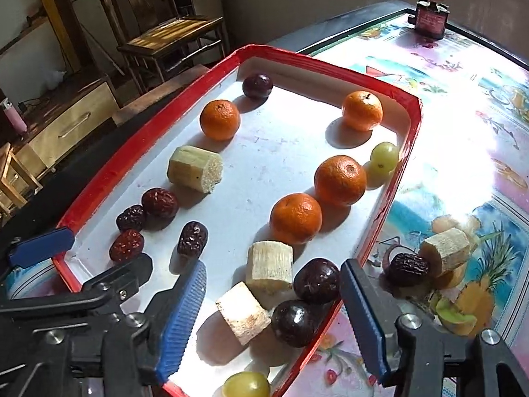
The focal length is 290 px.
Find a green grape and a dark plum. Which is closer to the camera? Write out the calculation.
Green grape: at (244, 390), depth ≈ 12.5 cm
Dark plum: at (317, 281), depth ≈ 15.5 cm
Compare the depths: 12.5 < 15.5
Closer to the camera: green grape
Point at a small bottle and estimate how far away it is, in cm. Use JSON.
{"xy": [431, 20], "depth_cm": 35.9}
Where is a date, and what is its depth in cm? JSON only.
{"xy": [128, 245], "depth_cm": 18.3}
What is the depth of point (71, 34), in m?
1.249
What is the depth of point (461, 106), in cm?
27.0
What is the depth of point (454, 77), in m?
0.307
